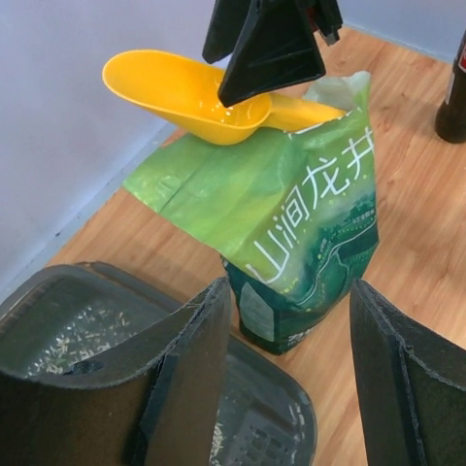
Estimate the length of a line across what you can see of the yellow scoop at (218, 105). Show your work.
Physical size ≈ 14.6 cm
Opposite edges: (103, 67), (289, 130)
Apparent size = √((289 − 103)² + (130 − 67)²) = 196 px
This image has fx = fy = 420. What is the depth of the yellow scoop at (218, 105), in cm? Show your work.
Depth = focal length × physical size / apparent size = 420 × 14.6 / 196 = 31.3 cm
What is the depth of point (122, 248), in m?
0.572
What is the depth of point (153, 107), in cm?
27.8
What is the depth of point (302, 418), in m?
0.391
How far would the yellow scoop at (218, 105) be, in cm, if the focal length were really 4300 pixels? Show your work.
Depth = focal length × physical size / apparent size = 4300 × 14.6 / 196 = 320.3 cm
